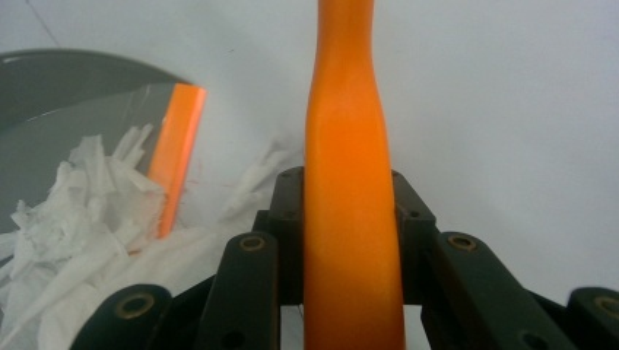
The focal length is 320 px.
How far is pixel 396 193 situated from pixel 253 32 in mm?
155

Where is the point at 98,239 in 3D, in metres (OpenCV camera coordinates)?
(-0.103, 0.032, 0.155)

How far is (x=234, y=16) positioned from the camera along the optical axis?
0.204 meters

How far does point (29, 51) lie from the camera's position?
0.209m

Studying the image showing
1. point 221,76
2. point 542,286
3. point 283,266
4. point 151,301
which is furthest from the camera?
point 221,76

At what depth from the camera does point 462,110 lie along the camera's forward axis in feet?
0.544

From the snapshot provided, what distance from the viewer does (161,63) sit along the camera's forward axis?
0.197 m

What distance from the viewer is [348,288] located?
0.071 meters

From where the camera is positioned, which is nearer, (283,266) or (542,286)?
(283,266)

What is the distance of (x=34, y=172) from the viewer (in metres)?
0.175

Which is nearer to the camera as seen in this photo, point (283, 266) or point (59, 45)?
point (283, 266)

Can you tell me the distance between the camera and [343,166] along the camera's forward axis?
83 millimetres

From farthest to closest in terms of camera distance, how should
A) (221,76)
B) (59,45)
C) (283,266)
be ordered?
(59,45), (221,76), (283,266)

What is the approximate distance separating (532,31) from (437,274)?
0.181 meters

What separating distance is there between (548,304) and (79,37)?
28.0cm

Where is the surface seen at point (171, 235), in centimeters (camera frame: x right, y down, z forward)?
(-6.8, 3.0, 15.6)

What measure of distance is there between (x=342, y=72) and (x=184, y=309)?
74mm

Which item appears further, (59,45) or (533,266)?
(59,45)

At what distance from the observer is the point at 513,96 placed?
0.541 ft

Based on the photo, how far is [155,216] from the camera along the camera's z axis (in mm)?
160

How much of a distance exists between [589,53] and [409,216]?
0.173 meters

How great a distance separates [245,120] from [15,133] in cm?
14.1

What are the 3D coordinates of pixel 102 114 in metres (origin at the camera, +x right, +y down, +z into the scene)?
(-0.122, -0.036, 0.186)
